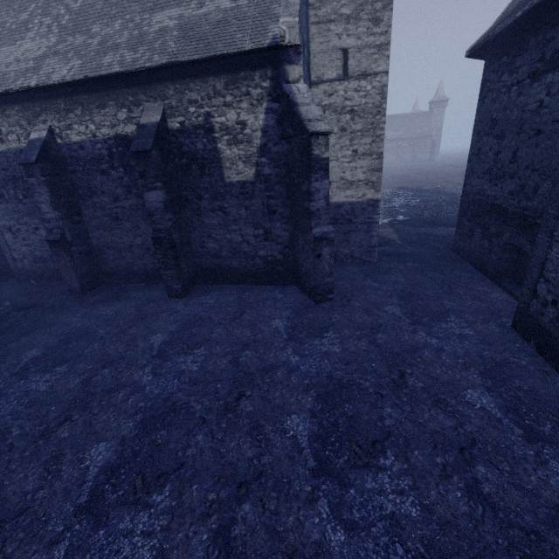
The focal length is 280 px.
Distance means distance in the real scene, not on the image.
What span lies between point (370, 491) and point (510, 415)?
9.35 feet

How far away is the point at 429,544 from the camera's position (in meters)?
3.26

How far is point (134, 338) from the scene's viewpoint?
7762 millimetres

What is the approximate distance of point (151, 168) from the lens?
27.1 feet

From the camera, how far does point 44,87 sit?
344 inches

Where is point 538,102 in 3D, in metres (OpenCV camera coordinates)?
(6.44, -4.40, 6.95)

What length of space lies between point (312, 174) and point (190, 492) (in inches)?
276

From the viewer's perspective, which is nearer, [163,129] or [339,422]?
[339,422]

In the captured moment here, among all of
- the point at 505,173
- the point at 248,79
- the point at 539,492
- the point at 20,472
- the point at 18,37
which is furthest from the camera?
the point at 18,37

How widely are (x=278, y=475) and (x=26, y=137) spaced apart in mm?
13169

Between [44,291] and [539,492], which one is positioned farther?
[44,291]

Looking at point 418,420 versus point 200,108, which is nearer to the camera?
point 418,420

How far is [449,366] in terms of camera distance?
19.2ft

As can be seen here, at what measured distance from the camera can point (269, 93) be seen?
7.85m

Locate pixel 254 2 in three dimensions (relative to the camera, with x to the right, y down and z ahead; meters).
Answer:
(-0.68, -7.55, 7.61)

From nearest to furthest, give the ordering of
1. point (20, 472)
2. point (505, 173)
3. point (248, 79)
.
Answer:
point (20, 472) → point (248, 79) → point (505, 173)

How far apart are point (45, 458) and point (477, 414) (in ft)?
23.9

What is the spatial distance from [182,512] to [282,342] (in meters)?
3.88

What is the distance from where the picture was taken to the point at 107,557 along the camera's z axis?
3.38 m

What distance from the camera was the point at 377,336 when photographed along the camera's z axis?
22.9 feet

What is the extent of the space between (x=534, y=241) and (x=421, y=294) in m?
3.01

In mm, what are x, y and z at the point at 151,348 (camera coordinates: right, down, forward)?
(-3317, 1800, 7246)

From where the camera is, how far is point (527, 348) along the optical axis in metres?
6.14
